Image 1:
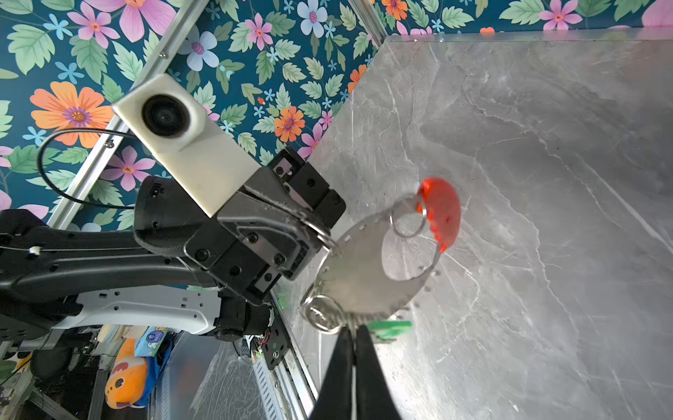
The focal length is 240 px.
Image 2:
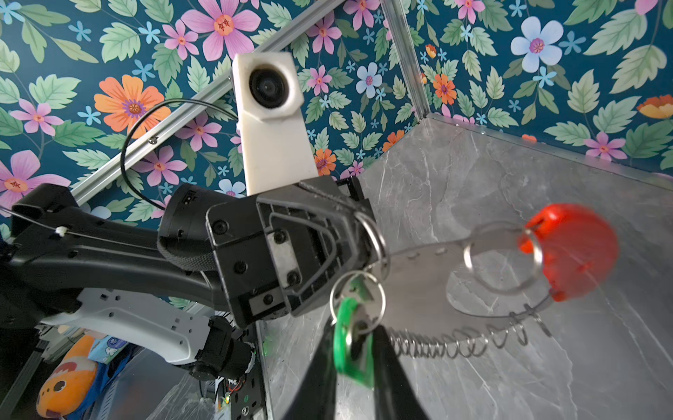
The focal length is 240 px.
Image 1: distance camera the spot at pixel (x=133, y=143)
54.8 cm

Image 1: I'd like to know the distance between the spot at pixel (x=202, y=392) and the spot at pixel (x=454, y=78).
93.7 cm

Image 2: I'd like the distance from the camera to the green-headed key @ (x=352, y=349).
7.7 cm

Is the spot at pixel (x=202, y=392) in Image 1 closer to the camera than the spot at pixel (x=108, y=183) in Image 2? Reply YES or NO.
NO

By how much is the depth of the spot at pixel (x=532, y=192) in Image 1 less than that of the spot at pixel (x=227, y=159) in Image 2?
29.0 cm

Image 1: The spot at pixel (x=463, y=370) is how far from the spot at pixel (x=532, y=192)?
24.9 cm

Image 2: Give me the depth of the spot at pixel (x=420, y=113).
80.5 cm

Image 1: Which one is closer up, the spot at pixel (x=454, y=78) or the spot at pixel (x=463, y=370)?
the spot at pixel (x=463, y=370)

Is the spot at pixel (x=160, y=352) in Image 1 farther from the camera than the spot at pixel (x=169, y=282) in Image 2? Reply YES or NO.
YES

